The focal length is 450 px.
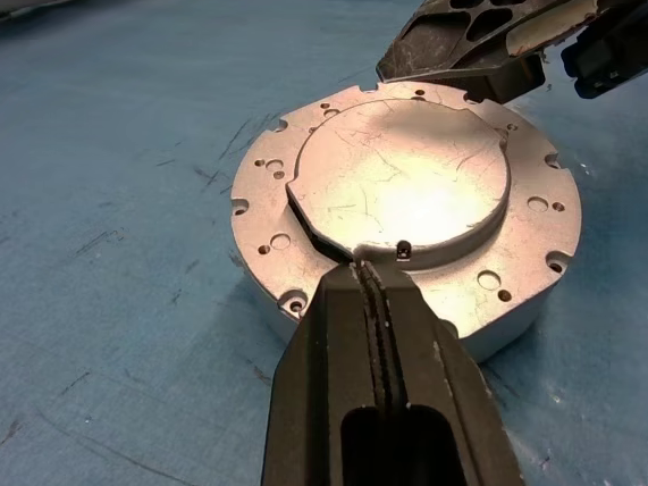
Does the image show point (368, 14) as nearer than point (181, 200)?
No

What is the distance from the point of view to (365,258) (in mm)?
107

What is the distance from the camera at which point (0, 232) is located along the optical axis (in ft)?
0.61

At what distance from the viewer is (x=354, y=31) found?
0.38 metres

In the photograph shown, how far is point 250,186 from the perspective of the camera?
12.9 cm

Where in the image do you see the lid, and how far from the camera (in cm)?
(405, 189), 11.8 cm

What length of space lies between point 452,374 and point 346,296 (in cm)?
2.5

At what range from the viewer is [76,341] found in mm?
140

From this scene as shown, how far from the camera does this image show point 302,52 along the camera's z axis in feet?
1.11

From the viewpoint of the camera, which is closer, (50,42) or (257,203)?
(257,203)

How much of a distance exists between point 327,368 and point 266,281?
0.04 metres

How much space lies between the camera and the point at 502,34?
12.3 cm

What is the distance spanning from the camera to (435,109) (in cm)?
13.8

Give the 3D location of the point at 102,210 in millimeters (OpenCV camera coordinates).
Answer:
(-97, -14, 194)

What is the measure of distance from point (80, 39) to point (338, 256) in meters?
0.42

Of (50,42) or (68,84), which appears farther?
(50,42)

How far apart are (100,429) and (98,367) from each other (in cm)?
2.1

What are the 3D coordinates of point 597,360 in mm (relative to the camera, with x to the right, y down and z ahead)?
(77, 33, 125)
